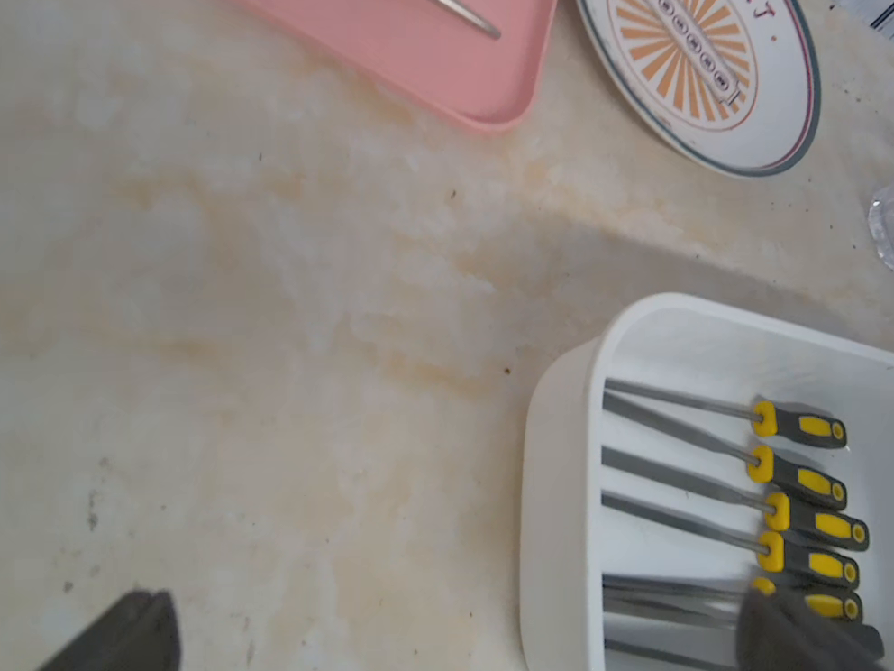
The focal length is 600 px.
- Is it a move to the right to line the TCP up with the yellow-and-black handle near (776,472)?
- Yep
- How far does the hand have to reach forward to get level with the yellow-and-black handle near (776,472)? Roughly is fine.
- 16 centimeters
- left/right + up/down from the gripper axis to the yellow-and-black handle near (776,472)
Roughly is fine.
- Right: 17 centimeters / down: 14 centimeters
